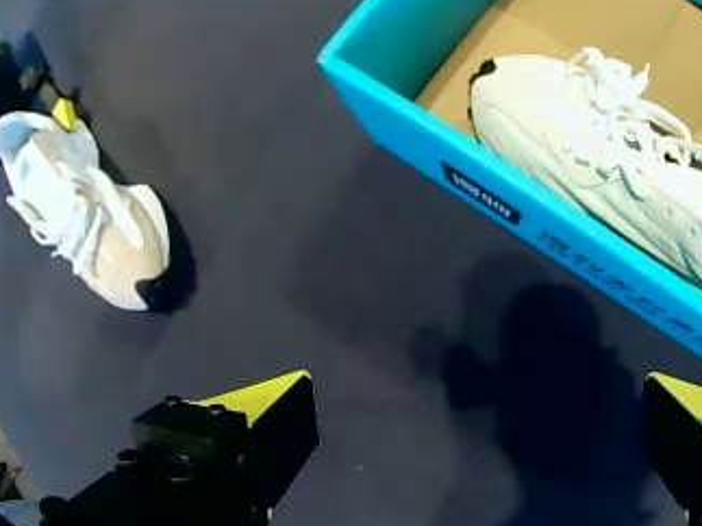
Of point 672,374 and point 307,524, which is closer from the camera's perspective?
point 672,374

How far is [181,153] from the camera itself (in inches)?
16.64

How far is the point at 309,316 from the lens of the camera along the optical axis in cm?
37.1

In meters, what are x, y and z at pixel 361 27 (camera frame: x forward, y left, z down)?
(0.228, 0.000, -0.128)

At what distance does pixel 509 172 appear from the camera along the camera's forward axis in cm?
19.6

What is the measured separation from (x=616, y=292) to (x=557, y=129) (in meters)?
0.116

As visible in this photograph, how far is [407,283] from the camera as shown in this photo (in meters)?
0.349

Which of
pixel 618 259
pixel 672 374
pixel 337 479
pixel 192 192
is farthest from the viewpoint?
pixel 192 192

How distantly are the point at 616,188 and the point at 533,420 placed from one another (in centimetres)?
18.9

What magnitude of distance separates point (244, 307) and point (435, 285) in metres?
0.165

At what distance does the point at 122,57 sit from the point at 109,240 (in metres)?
0.258

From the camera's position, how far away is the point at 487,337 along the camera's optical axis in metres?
0.328

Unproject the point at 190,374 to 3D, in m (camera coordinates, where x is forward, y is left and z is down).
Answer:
(0.403, 0.155, 0.104)

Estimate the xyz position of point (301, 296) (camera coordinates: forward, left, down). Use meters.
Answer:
(0.374, 0.042, 0.028)

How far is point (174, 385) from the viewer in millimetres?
409

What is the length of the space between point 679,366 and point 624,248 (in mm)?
185

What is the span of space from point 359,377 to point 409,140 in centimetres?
18.9

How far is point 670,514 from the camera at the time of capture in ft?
0.896

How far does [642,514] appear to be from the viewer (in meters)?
0.281

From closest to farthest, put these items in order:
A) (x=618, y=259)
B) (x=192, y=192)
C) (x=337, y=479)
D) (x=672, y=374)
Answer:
1. (x=618, y=259)
2. (x=672, y=374)
3. (x=337, y=479)
4. (x=192, y=192)

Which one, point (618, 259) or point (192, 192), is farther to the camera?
point (192, 192)

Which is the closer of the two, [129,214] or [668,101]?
[668,101]

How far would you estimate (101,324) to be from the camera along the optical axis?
443 millimetres
